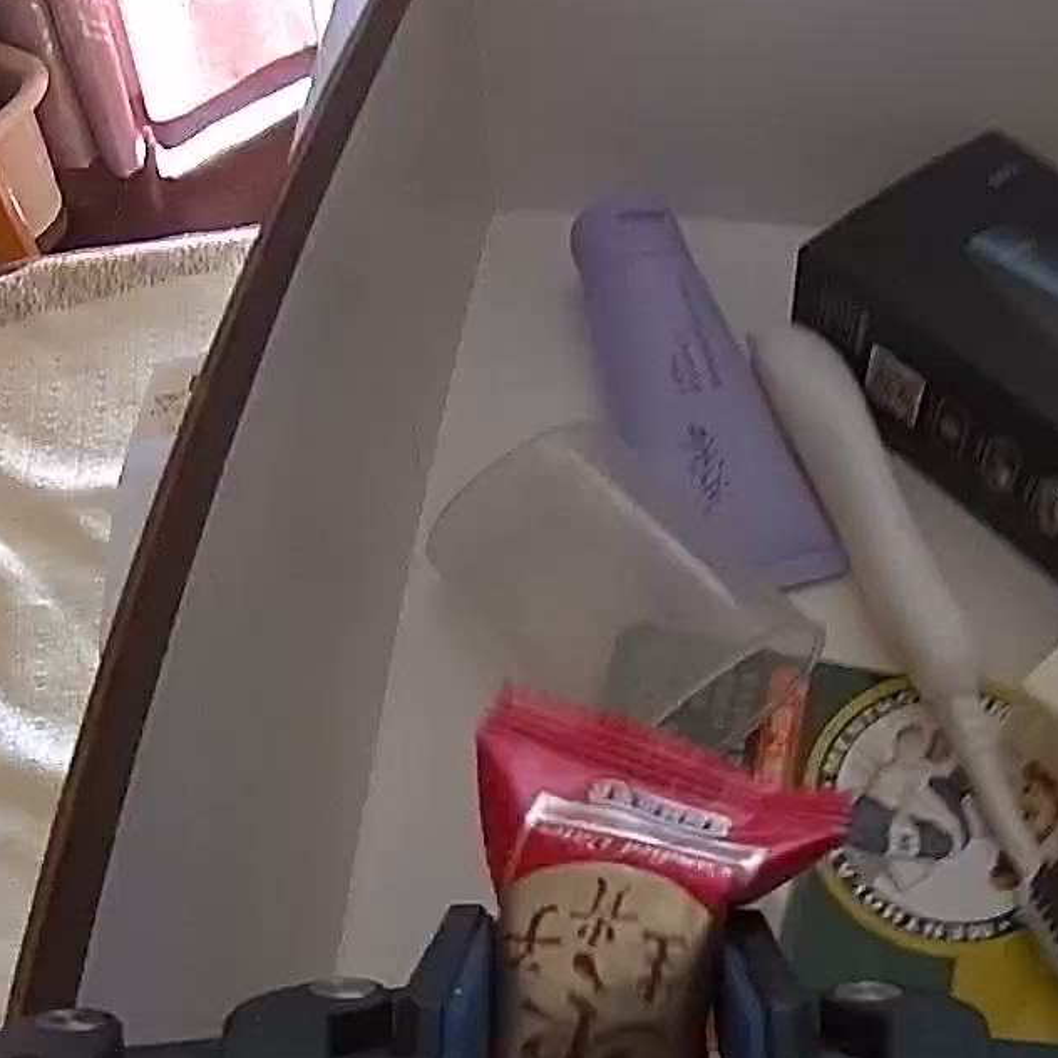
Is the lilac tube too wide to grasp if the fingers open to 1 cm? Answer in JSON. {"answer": true}
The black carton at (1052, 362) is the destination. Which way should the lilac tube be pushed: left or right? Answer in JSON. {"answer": "right"}
